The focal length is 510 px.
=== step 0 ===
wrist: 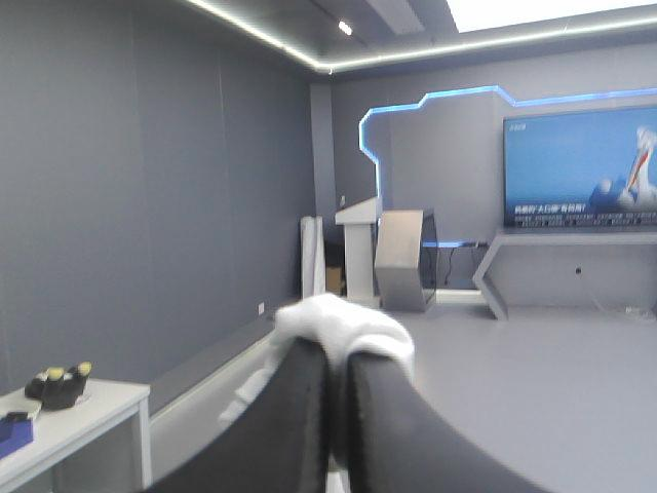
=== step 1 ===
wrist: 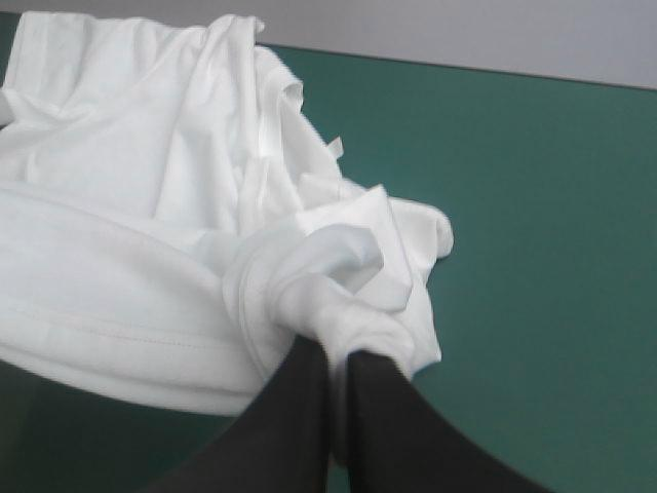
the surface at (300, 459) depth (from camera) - 2.6 inches
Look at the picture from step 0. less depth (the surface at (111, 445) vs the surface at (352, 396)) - the surface at (352, 396)
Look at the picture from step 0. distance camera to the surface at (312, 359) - 3.8 inches
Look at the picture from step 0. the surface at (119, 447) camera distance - 80.2 inches
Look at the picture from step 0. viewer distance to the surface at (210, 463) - 2.6 inches
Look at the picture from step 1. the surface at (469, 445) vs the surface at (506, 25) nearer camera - the surface at (469, 445)
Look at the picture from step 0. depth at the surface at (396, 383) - 3.5 inches
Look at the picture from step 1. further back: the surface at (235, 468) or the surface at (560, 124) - the surface at (560, 124)
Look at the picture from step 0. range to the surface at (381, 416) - 3.1 inches
